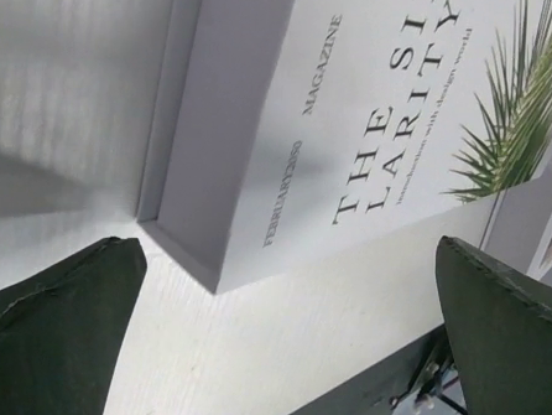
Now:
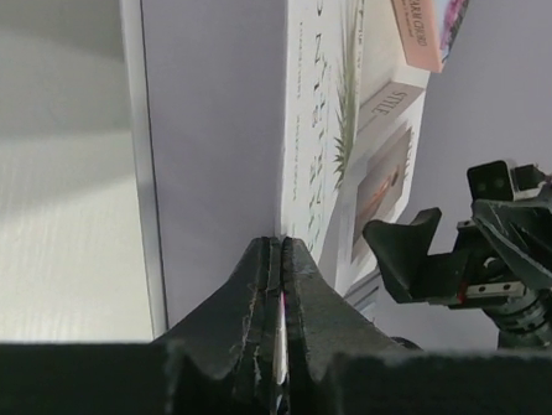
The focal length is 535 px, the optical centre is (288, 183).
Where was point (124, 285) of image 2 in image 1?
[335, 269]
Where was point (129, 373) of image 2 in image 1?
on the gripper
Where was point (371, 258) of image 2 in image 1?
out of view
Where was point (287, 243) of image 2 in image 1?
on the gripper
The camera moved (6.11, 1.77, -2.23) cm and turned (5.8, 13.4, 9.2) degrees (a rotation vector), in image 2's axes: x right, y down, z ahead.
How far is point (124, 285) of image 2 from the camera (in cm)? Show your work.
Match in image 1: (335, 269)
Lens distortion: small
Without the rotation = (335, 269) rotated by (-5.8, -13.4, -9.2) degrees = (227, 327)
Disparity in x = 227 − 124 = 103 px
Pixels from centre = 227 − 288 = -61 px
Depth = (focal length × move right − pixels from centre × move ahead) / disparity = (535 × 6.11 − (-61) × (-2.23)) / 103 = (3268.85 − 136.03) / 103 = 3132.82 / 103 = 30.4 cm
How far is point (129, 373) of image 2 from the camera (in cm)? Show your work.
Match in image 1: it moves with the camera, so can't triangulate
Depth by eye ≈ 3.1 cm
